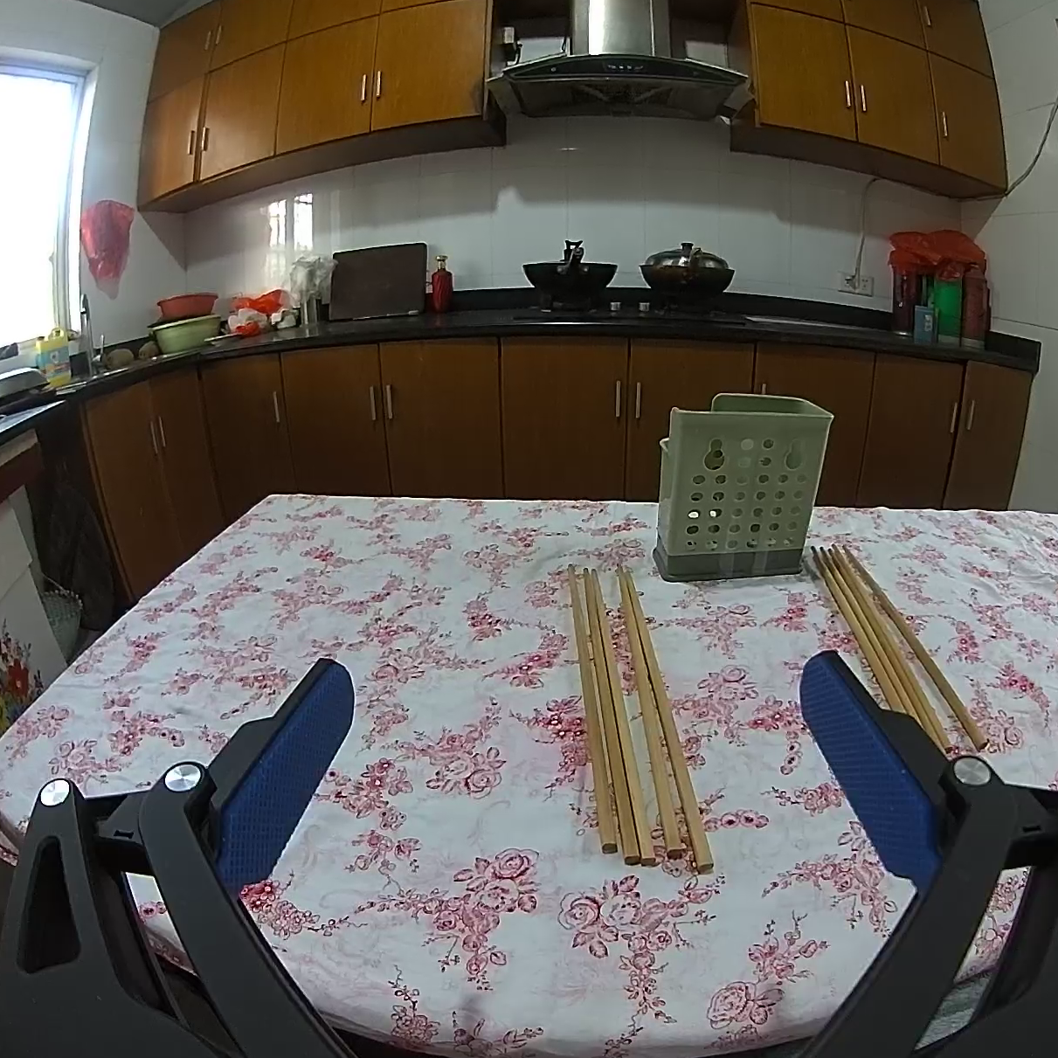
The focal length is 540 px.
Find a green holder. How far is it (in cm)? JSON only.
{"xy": [740, 496], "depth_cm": 41.7}
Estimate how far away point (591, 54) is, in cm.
124.8
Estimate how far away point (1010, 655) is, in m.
0.309
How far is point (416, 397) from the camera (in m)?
1.590
